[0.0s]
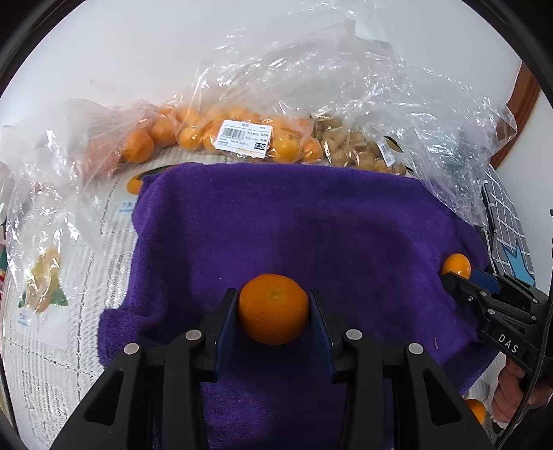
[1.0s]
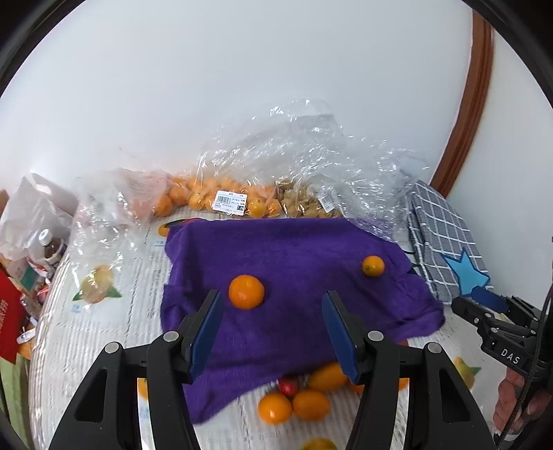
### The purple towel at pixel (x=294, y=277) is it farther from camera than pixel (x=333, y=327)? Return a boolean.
True

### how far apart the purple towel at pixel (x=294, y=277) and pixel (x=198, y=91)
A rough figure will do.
36 centimetres

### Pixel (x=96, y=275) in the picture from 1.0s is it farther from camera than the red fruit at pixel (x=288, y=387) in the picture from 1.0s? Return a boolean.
True

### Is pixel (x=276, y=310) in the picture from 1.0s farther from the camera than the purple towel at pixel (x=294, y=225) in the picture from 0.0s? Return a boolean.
True

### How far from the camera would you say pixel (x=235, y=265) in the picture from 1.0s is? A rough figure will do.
29 centimetres

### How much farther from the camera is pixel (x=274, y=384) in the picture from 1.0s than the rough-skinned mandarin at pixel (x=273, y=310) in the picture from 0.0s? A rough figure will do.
8 centimetres

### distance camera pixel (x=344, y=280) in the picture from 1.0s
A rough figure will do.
29 centimetres

